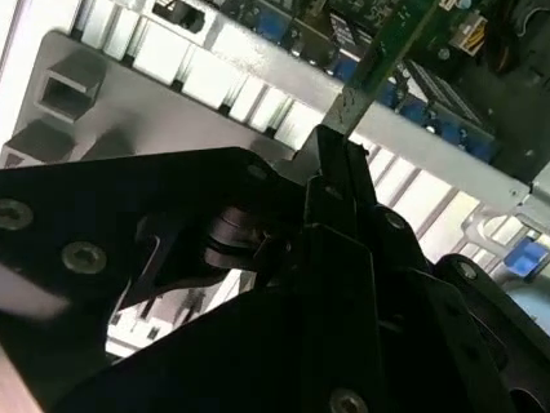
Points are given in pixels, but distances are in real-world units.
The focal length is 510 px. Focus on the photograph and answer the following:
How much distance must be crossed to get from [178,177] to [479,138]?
20.3 cm

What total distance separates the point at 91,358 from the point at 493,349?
0.080 metres

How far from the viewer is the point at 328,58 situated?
24.5 centimetres

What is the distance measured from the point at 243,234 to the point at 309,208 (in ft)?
0.051

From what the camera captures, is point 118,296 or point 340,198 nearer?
point 118,296

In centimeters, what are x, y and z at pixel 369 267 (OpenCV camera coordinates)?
(1.8, 1.1, 9.6)

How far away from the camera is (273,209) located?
115mm

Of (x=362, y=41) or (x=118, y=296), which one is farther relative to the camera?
(x=362, y=41)

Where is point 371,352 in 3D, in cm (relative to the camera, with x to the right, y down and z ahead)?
(1.4, 2.2, 7.6)

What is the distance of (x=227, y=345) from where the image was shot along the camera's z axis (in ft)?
0.249

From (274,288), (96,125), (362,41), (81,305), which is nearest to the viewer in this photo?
(81,305)

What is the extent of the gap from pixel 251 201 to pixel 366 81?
0.078 meters

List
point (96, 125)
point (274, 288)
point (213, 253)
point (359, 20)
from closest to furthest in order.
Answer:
point (274, 288) < point (213, 253) < point (359, 20) < point (96, 125)

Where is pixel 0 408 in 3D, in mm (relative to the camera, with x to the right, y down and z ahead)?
(-38, 28, 73)

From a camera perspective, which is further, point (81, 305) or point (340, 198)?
point (340, 198)

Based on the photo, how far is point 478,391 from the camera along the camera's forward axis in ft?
0.248

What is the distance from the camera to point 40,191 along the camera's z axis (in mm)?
83

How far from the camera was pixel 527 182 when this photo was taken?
0.769 ft

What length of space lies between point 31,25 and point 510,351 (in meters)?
0.382

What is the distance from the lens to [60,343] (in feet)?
0.242

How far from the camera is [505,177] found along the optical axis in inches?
8.93

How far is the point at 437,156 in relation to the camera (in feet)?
0.730
